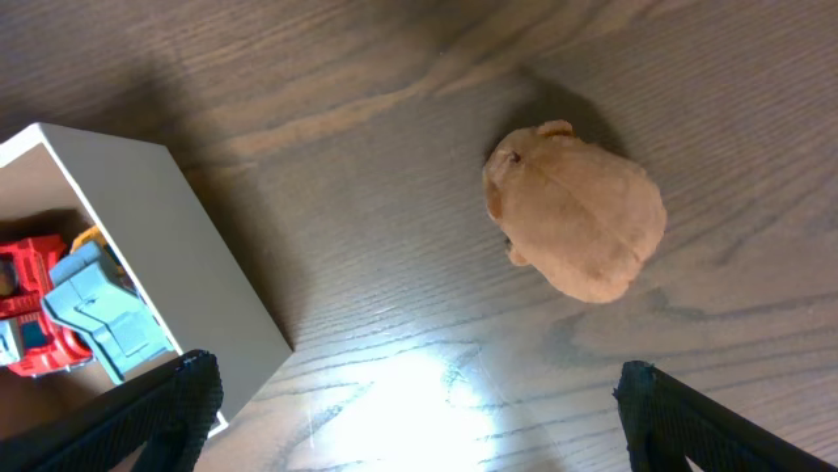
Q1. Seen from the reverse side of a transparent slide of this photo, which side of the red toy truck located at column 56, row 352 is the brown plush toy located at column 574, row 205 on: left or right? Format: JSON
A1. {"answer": "left"}

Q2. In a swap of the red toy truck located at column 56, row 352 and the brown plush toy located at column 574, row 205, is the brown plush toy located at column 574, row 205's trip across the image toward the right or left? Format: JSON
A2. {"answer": "left"}

